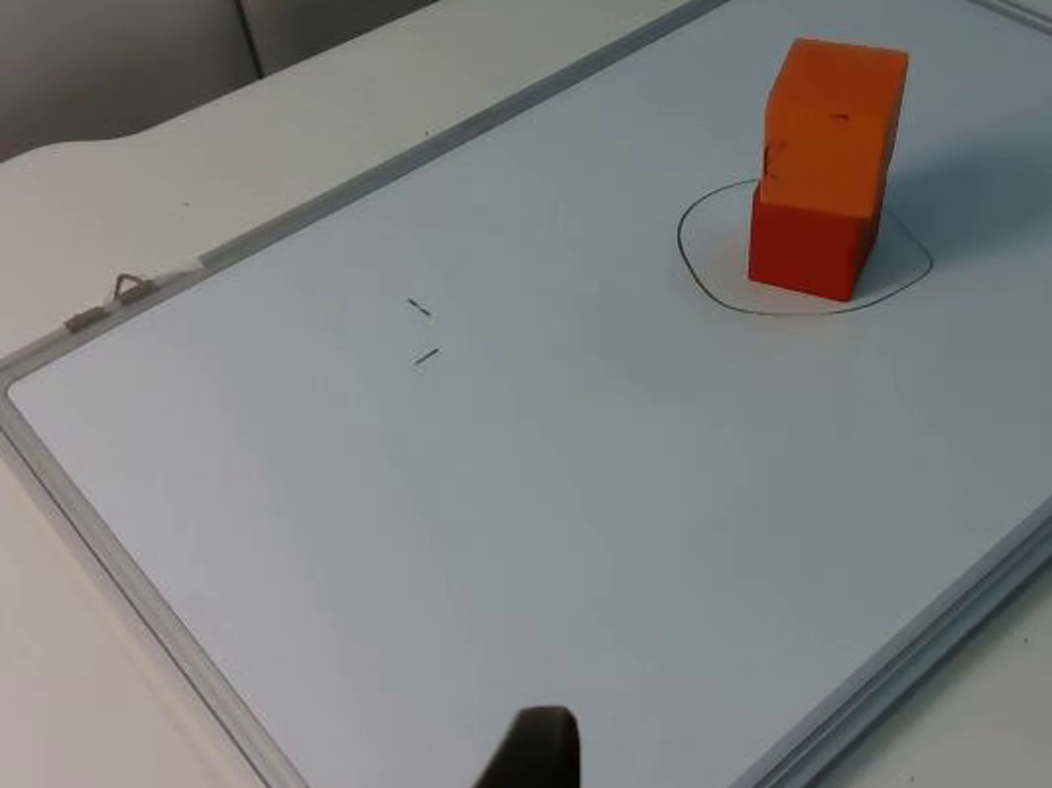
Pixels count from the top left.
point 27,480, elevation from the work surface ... 0.0 centimetres
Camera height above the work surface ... 39.2 centimetres
